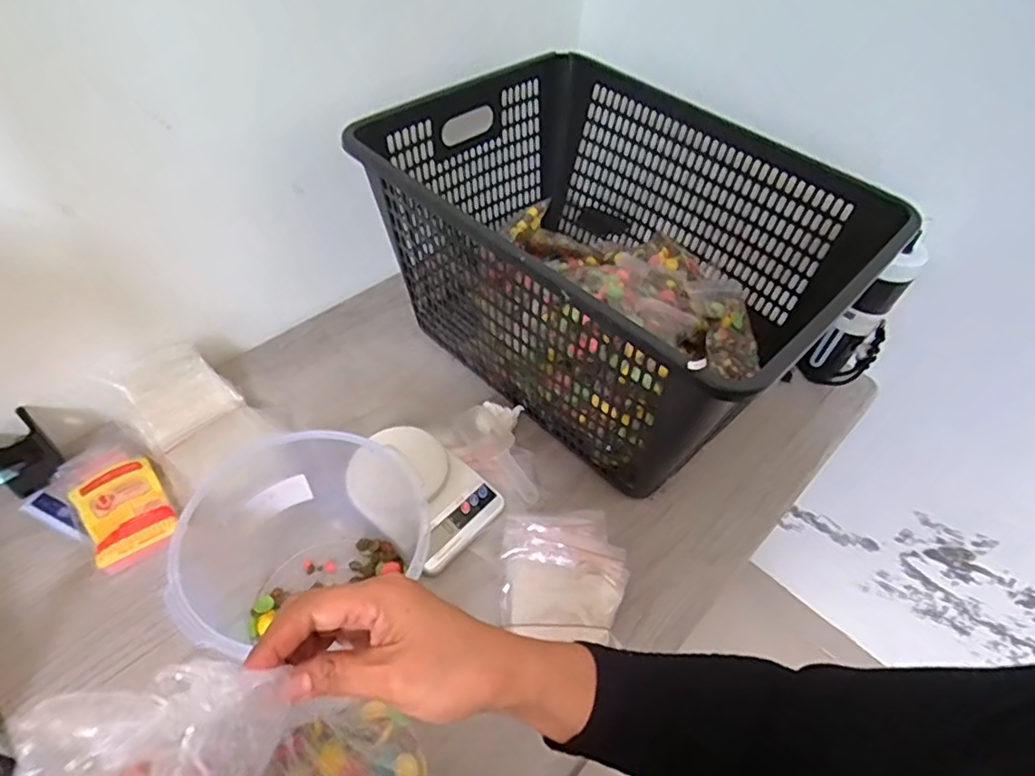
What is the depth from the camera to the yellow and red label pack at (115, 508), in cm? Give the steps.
Edges: (101, 469), (143, 556)
Actual span across the view: about 10.9 cm
Span in the image = sqrt((143 - 101)^2 + (556 - 469)^2) = 97 px
Focal length: about 620 px
Depth = focal length * actual span / span in the image = 620 * 10.9 / 97 = 69.7 cm
